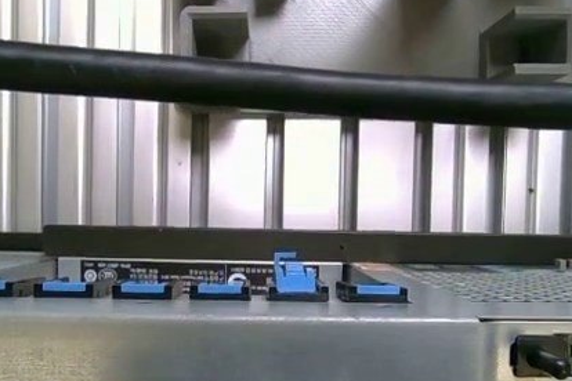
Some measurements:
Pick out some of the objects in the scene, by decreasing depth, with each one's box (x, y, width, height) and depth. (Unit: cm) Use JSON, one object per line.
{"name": "black and blue clip", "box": [336, 282, 73, 22], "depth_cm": 13.9}
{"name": "black and blue clip", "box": [33, 277, 79, 21], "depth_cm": 13.6}
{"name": "black and blue clip", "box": [112, 280, 70, 21], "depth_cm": 13.6}
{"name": "black and blue clip", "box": [189, 282, 62, 19], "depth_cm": 13.6}
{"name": "black toggle switch", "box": [511, 335, 61, 45], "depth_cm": 11.8}

